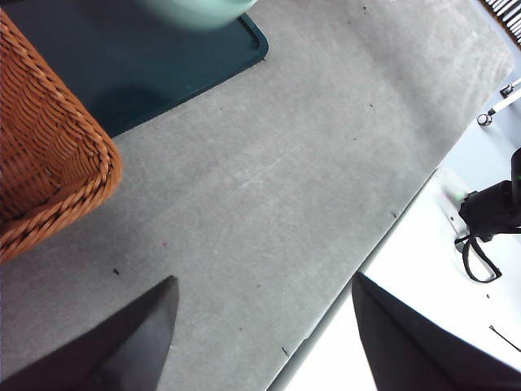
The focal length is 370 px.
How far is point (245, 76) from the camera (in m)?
0.43
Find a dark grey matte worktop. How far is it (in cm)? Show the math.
Location: (269, 186)
Endpoints: (157, 118), (346, 282)
Apparent size = √((346 − 157)² + (282 − 118)²) = 250 px
Actual size ≈ 25.2 cm
Distance from the camera = focal length × actual size / apparent size = 370 × 25.2 / 250 = 37.3 cm
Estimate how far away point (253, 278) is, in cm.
34.1
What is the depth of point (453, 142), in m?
0.57
